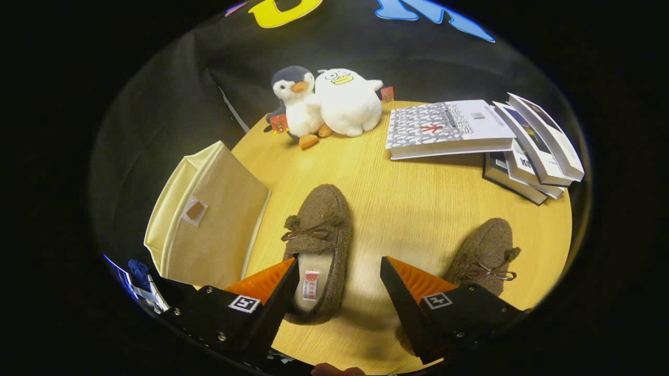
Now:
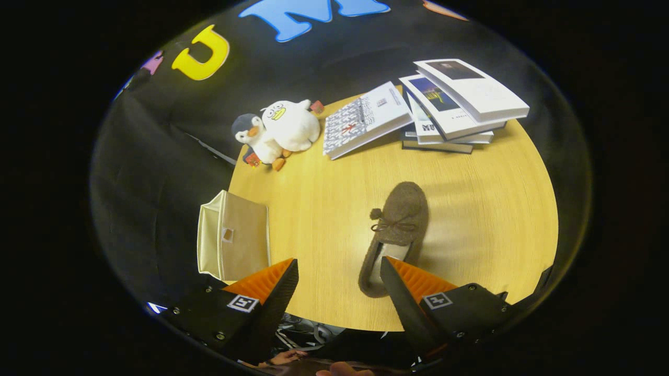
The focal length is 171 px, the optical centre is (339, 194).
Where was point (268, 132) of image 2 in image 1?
[316, 97]
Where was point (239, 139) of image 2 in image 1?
[277, 90]
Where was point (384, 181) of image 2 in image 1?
[459, 212]
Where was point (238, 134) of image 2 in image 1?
[279, 84]
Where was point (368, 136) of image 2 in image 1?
[457, 146]
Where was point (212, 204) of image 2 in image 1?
[197, 159]
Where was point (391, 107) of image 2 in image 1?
[492, 125]
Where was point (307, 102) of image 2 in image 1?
[379, 83]
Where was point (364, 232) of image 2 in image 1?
hidden
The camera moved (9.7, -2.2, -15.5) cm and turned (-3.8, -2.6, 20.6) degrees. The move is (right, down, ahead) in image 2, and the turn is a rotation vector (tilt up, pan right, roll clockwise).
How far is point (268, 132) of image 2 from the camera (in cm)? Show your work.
Match in image 1: (316, 97)
Lens distortion: too large to triangulate
Estimated depth: about 45.9 cm
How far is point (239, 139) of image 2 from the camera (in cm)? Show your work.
Match in image 1: (277, 90)
Lens distortion: too large to triangulate
Estimated depth: about 43.8 cm
